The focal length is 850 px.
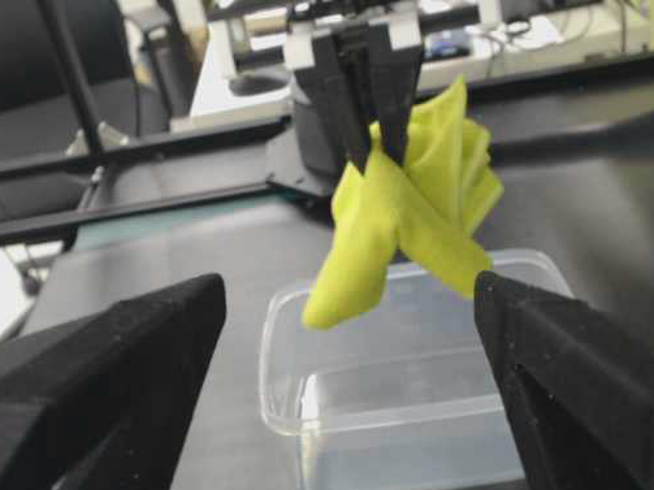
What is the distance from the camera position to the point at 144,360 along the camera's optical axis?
11.4 cm

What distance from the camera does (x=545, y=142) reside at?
0.773 metres

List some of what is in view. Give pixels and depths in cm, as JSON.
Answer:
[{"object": "container", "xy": [416, 381], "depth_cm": 54.7}, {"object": "towel", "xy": [410, 204], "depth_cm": 38.8}]

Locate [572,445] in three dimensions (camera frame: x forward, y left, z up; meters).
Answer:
(0.122, -0.036, -0.029)

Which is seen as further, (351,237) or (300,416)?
(300,416)

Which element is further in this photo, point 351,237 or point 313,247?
point 313,247

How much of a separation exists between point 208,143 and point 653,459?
32.52 inches

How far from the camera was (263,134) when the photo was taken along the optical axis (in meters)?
0.884

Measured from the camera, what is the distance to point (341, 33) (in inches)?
15.34

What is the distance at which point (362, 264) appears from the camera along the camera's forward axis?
0.379 metres

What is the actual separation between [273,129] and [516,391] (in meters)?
0.769

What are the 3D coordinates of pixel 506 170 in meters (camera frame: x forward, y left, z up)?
(0.743, -0.158, 0.065)

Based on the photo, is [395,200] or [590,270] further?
[590,270]

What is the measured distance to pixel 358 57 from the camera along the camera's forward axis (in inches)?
15.71

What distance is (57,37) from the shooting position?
32.51 inches

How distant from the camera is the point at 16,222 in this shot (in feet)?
2.660

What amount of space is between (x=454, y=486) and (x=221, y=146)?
51.6 cm

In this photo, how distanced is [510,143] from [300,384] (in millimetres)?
347
